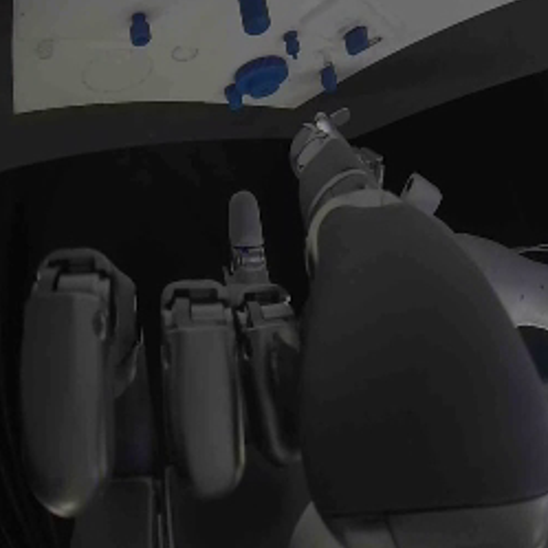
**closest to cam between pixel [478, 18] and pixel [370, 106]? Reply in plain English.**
Looks like pixel [478, 18].

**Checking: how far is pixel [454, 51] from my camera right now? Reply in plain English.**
33.2 centimetres.

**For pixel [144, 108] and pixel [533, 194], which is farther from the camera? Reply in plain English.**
The more distant is pixel [533, 194].

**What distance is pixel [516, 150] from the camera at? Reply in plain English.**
Looks like 92.0 centimetres.

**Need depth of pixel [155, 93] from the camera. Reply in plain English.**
Around 28.7 centimetres.

